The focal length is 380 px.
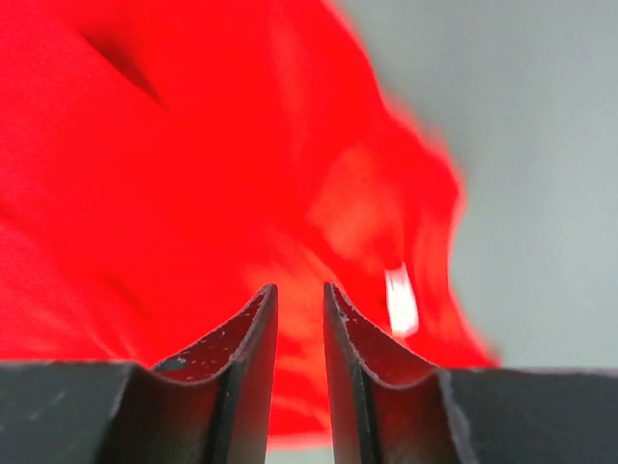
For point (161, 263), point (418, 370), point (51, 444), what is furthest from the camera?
point (161, 263)

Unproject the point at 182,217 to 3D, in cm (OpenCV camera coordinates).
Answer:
(-7.4, -1.0, 22.3)

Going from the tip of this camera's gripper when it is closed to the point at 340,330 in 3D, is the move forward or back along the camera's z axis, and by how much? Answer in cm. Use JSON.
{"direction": "back", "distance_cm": 5.3}

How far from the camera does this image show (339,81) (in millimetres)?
196

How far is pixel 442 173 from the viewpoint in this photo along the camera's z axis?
21.5 cm

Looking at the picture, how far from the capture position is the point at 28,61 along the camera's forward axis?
0.627 ft

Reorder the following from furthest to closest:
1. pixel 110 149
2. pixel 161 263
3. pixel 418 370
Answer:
pixel 161 263 > pixel 110 149 > pixel 418 370

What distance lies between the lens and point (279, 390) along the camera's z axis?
26.7 cm

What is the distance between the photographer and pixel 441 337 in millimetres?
254

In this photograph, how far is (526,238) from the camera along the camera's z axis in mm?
234

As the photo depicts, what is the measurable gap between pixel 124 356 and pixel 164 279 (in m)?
0.072

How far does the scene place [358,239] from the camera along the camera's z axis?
9.03 inches

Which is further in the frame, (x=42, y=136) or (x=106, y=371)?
(x=42, y=136)

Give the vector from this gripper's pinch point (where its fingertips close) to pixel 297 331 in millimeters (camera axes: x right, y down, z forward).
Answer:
(-4, 43, 101)

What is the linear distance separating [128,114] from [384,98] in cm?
13.9

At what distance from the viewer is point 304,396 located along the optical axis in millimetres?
268

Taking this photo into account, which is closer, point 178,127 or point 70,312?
point 178,127

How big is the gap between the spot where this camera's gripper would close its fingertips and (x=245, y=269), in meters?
0.091

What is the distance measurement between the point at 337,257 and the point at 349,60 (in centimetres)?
11.0

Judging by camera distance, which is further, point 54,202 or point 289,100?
point 54,202

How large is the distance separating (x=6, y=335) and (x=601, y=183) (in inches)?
15.61

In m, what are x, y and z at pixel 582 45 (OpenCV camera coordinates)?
(0.141, -0.098, 0.193)

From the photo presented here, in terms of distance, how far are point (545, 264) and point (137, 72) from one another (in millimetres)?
266

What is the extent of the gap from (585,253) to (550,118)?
3.63 inches

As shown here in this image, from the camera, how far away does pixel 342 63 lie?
0.633 feet

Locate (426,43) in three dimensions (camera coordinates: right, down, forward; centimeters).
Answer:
(6.1, -9.9, 19.3)

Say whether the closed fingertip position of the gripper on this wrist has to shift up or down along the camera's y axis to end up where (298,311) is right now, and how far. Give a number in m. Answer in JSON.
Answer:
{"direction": "down", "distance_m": 0.029}
